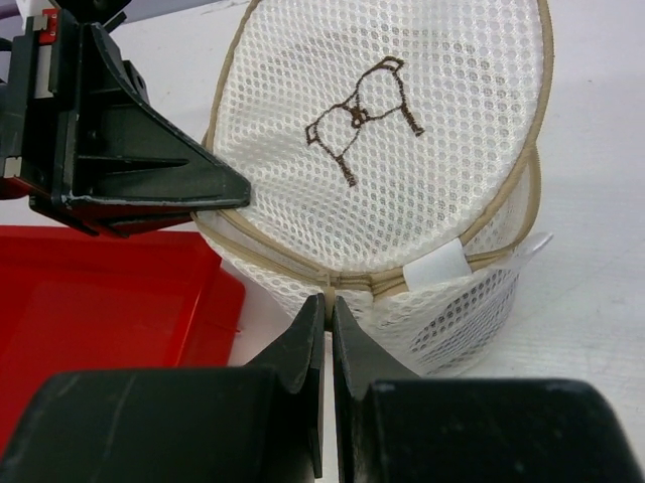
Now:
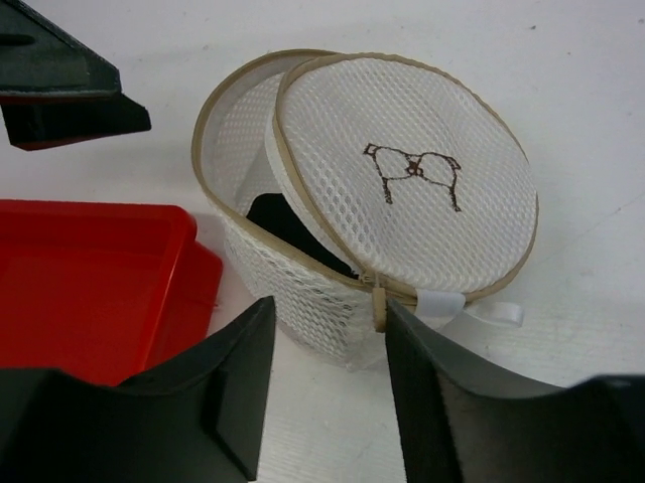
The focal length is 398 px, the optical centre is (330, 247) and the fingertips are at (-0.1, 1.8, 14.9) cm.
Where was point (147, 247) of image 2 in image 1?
[172, 272]
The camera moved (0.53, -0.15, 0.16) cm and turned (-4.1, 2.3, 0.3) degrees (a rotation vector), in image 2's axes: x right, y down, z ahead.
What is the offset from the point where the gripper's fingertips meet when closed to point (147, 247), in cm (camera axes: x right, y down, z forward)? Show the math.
In image 1: (172, 272)
Lens distortion: small
Corrected for the turn = (172, 272) rotated by (4.1, -2.3, -0.3) degrees = (154, 245)
Parallax in x = 154 - 147 = 7 px, too small to triangulate
Depth: about 34.5 cm
Right of the camera: about -16.0 cm
Down from the camera: about -0.1 cm
Offset = (right, down, depth) - fingertips = (-16.0, -0.1, 34.5) - (-0.1, 1.8, 14.9) = (-15.9, -1.9, 19.6) cm
Between the fingers? no
